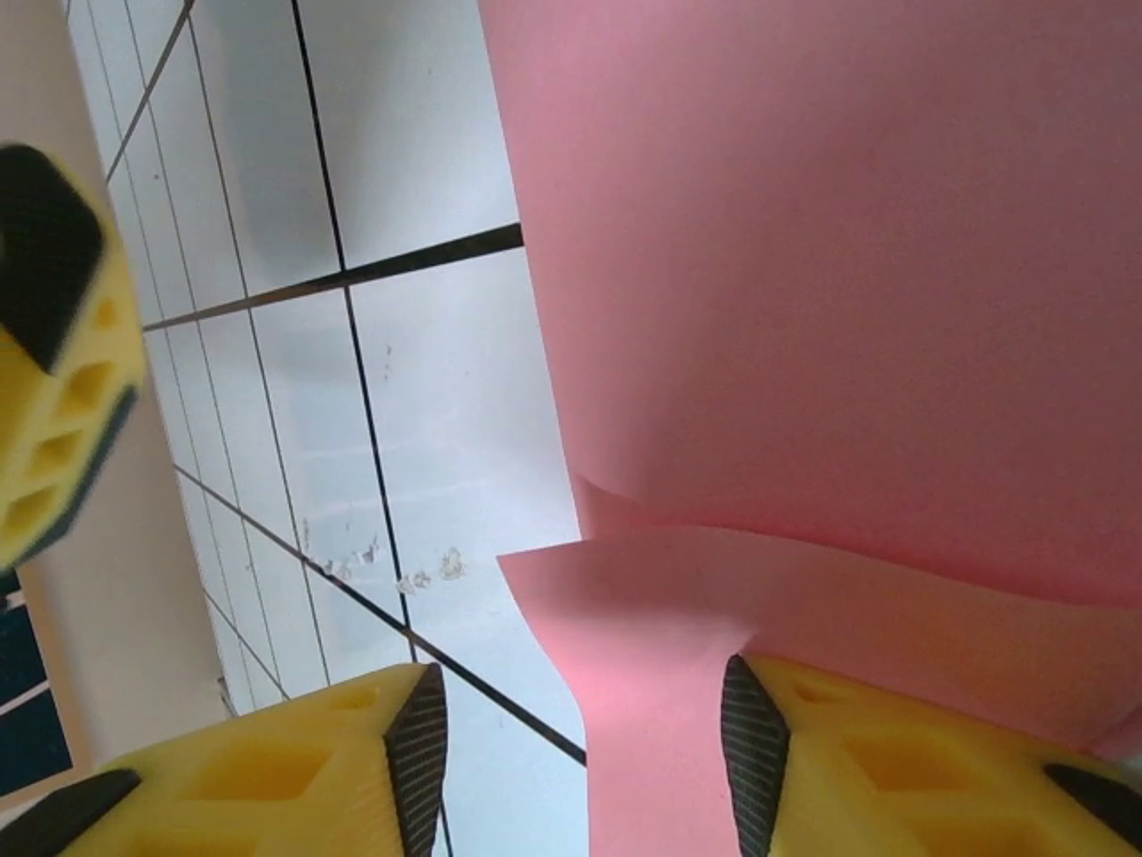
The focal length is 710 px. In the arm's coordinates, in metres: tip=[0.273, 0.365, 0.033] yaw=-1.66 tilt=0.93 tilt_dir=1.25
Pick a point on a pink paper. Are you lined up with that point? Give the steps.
Pink paper: pixel (639, 616)
Spot straight below the gripper: (684, 647)
Gap right in the image: about -0.008 m
Gap up in the image: about 0.001 m
Image right, in the arm's axes = (cos(yaw), sin(yaw)) = (cos(-1.66), sin(-1.66)) = (-0.089, -0.996)
Image up, in the arm's axes = (-sin(yaw), cos(yaw)) = (0.996, -0.089)
Move = gap right * image right + gap up * image up = -0.008 * (-0.089, -0.996) + 0.001 * (0.996, -0.089) = (0.002, 0.008) m
New position = tip + move = (0.273, 0.365) + (0.002, 0.008) = (0.275, 0.373) m
Length of the move = sqrt(0.002^2 + 0.008^2) = 0.008 m
Lined up (within 0.02 m)? 0.008 < 0.02, so yes
